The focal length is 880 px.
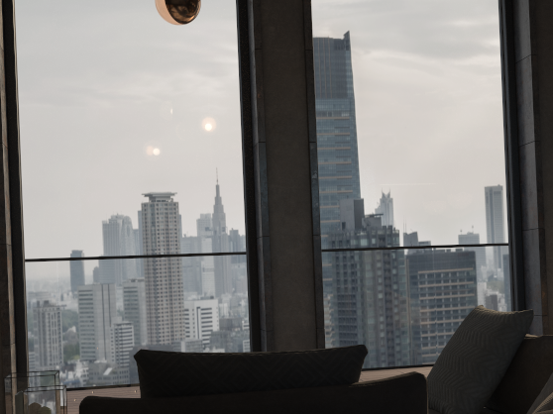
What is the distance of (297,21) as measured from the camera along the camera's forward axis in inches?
227

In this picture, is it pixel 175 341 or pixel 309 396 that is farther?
pixel 175 341

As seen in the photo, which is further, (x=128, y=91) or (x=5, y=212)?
(x=128, y=91)

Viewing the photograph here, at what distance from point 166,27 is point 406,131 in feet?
5.76

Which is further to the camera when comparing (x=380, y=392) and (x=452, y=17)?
(x=452, y=17)

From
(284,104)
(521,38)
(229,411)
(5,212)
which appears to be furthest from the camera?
(521,38)

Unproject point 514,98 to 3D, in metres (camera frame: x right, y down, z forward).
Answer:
(1.70, -0.78, 6.22)

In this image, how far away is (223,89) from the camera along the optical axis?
5932 mm

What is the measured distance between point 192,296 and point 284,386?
3850 mm

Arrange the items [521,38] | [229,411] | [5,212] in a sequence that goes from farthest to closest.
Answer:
[521,38] → [5,212] → [229,411]

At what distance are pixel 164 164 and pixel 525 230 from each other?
8.39ft

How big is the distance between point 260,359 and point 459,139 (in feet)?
14.7

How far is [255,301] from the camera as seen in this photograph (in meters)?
5.80

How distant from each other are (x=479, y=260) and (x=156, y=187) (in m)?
2.30

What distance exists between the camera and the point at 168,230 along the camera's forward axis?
19.0 feet

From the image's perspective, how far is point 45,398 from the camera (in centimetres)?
337

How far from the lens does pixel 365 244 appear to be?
6.00 meters

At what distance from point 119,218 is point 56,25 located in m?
1.29

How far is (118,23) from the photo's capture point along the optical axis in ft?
19.2

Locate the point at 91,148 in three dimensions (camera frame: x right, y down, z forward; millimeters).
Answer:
(-1178, -372, 5760)

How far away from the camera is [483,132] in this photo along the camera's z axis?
621 centimetres

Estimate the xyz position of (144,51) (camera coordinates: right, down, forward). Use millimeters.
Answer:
(-854, -1003, 5870)

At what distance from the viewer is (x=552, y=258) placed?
233 inches
